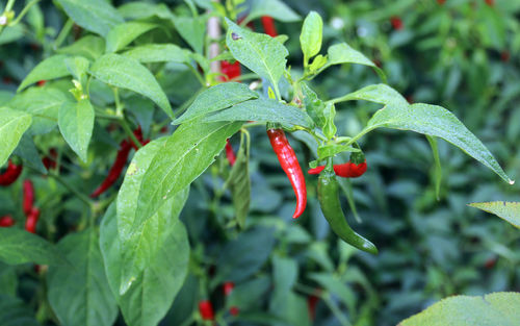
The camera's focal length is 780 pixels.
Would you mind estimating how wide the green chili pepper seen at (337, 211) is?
1.1 centimeters
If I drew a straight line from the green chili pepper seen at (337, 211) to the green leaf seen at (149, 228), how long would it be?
11.9 centimeters
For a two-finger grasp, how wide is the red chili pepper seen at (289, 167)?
1.0 centimeters
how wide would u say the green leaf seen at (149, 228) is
3.7 centimeters
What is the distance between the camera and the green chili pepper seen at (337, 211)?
47.4 centimeters
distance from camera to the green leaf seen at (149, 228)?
48.9 centimeters
